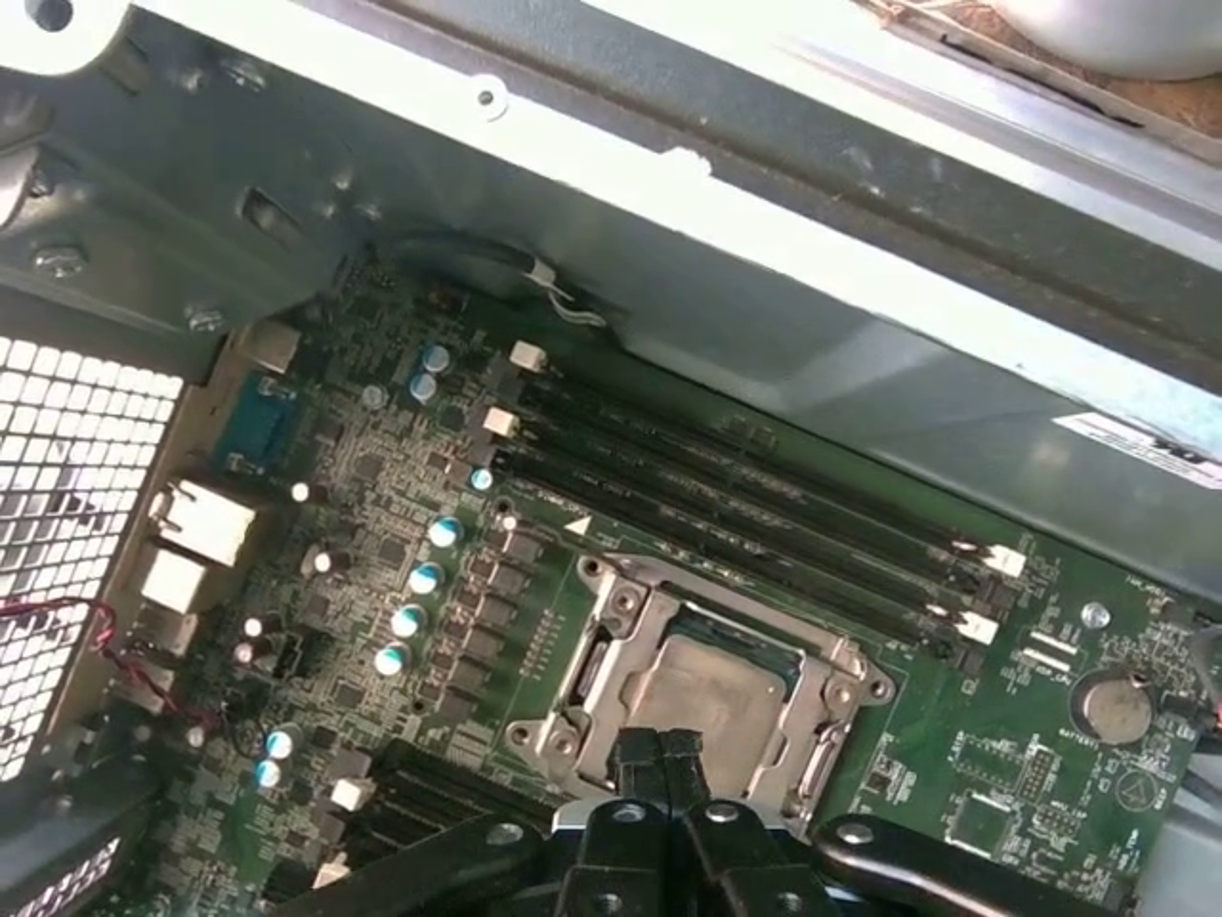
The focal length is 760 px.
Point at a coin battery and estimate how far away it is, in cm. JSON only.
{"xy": [1112, 705], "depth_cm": 22.1}
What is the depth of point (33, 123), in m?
0.10
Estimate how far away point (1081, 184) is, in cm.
25.3
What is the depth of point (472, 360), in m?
0.23
